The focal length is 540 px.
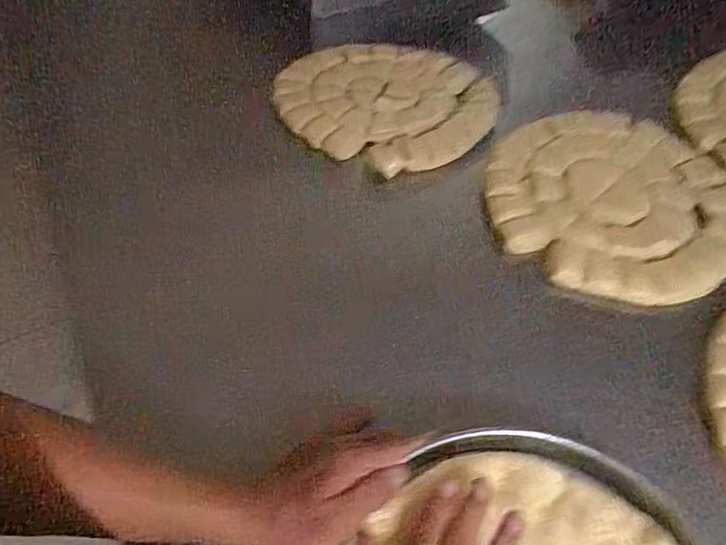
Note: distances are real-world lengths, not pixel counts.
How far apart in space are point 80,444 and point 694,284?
61.2cm

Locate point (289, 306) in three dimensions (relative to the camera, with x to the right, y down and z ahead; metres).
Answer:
(-0.083, 0.038, 0.606)

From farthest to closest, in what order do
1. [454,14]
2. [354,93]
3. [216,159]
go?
[454,14] → [354,93] → [216,159]

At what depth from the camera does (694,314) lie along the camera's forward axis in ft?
1.92

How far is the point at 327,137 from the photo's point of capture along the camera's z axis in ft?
2.32

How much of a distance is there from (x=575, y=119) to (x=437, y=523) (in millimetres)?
564

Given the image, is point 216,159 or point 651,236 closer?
point 216,159

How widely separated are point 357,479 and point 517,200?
39.3cm

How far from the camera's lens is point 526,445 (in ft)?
1.54

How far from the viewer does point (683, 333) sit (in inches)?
22.57

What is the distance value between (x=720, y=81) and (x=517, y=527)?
0.75 m

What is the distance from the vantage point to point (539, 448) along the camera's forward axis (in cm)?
46.8

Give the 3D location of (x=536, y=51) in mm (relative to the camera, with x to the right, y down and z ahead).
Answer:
(276, -353, 881)

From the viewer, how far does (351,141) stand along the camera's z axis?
711 millimetres

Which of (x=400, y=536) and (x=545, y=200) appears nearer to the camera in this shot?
(x=400, y=536)

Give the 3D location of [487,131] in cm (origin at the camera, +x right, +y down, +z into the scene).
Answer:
(16.4, -18.7, 73.2)

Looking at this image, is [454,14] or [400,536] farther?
[454,14]

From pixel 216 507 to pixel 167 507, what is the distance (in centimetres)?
3.4

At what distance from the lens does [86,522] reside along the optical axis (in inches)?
14.39

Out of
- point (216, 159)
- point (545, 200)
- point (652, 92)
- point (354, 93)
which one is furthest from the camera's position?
point (652, 92)

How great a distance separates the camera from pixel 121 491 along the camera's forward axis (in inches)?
14.59

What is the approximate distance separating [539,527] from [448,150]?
0.45 metres

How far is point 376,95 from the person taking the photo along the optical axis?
2.441ft
